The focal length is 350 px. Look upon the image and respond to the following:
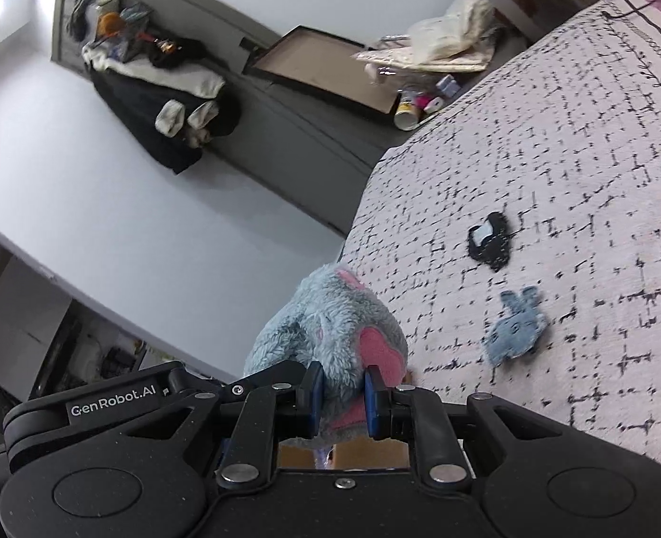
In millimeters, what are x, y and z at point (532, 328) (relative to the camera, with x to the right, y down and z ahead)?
(148, 42, 228)

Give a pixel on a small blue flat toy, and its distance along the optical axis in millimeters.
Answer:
(515, 329), 240 millimeters

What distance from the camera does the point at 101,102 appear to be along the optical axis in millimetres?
1320

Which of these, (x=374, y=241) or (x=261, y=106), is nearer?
(x=374, y=241)

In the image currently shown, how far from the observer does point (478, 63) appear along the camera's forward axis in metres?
0.635

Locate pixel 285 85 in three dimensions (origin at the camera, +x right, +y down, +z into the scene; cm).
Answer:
(-12.5, -49.4, 86.2)

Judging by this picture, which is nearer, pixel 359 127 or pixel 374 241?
pixel 374 241

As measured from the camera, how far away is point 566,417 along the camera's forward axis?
7.15 inches

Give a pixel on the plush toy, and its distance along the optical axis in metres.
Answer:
(330, 329), 0.143 metres

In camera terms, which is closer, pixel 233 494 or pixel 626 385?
pixel 233 494

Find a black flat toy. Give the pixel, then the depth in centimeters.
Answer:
(489, 241), 32.8 centimeters

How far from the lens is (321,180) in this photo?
1628mm

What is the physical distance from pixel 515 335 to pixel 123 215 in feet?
5.005

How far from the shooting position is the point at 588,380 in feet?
0.591

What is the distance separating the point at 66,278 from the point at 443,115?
141.5cm

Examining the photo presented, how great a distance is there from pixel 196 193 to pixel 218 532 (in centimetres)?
167.0

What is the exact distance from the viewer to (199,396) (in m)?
0.089

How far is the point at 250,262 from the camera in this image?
1.603 m

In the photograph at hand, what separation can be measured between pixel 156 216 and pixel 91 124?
1.997 ft

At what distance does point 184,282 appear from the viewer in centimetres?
141.3
